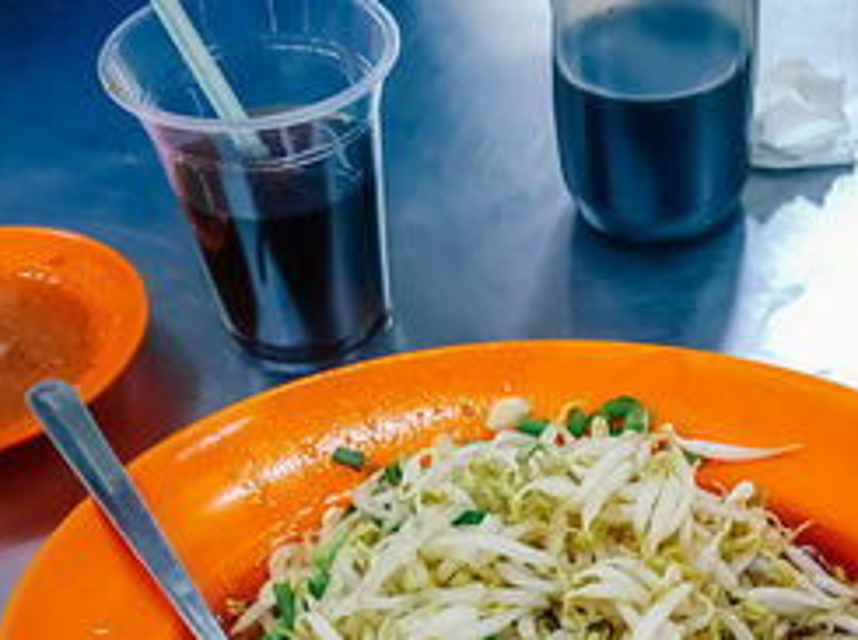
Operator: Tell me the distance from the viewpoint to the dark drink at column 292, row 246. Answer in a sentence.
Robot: I'd estimate 0.668 m.
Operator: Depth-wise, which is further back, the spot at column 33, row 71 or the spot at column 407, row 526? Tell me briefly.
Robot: The spot at column 33, row 71, by depth.
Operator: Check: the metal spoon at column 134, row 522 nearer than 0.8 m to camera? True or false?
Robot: true
